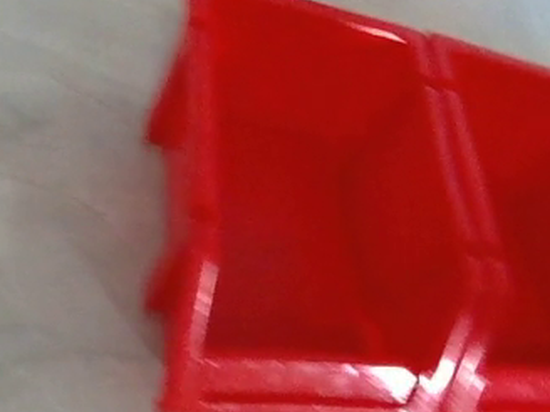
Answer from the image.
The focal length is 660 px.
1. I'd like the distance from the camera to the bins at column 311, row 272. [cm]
32.1 cm
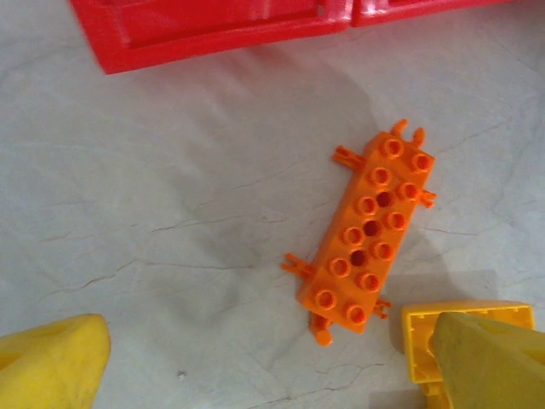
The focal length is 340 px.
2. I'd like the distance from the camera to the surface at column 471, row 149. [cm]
19.2 cm
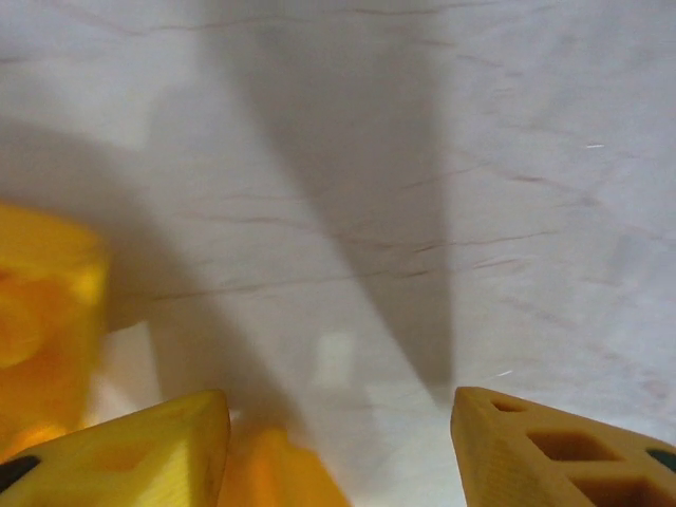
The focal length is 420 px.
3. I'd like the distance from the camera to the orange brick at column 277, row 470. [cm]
8.9 cm
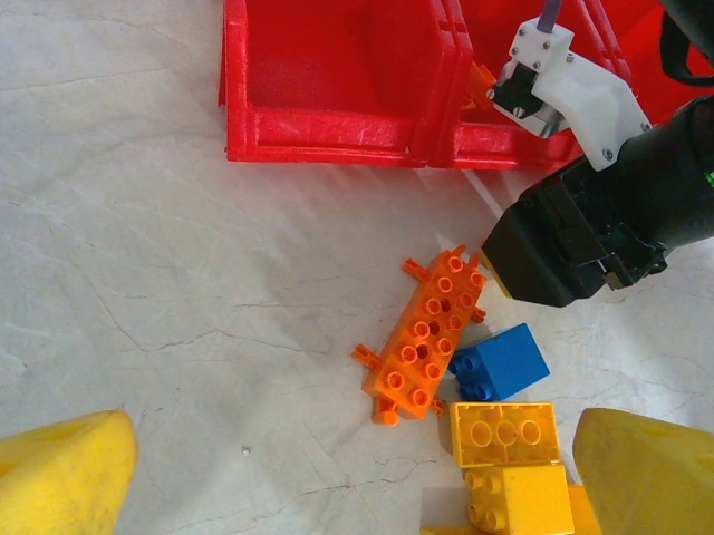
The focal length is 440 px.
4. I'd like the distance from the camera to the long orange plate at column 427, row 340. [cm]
24.1 cm
